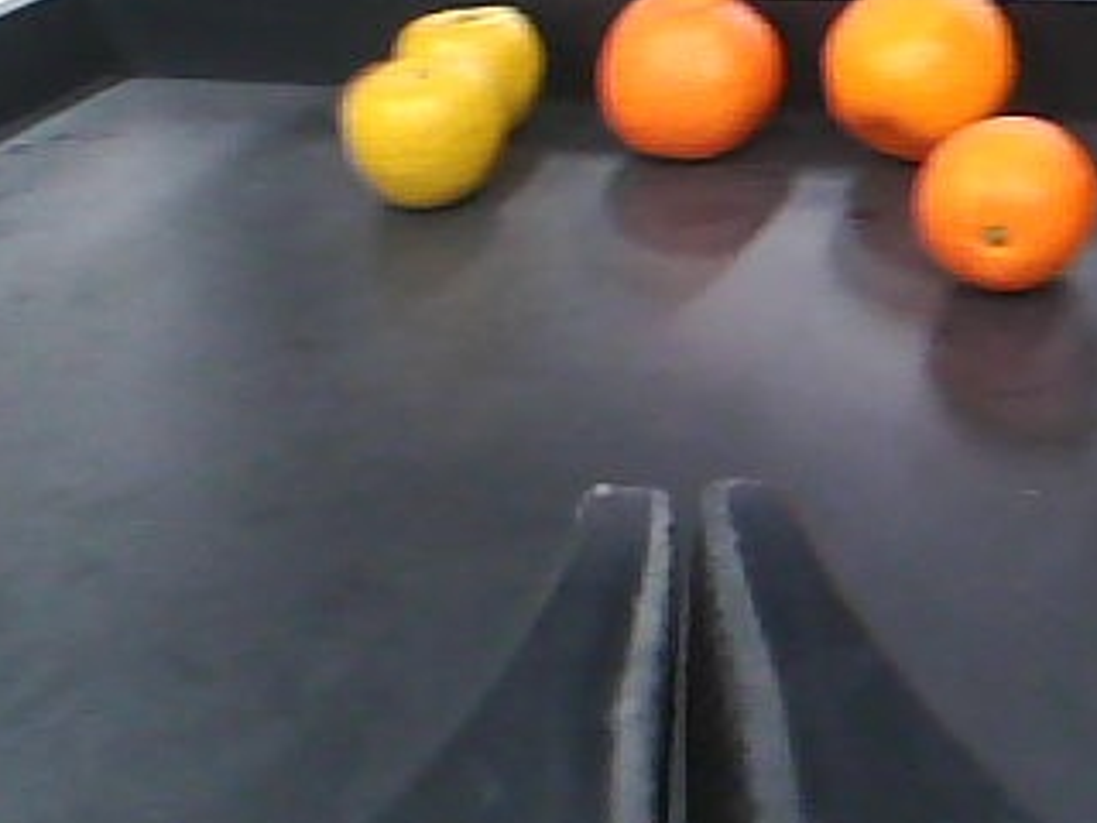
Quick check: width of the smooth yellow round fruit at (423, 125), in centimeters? About 8.7 cm.
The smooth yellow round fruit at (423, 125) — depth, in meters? Roughly 0.878 m from the viewpoint.
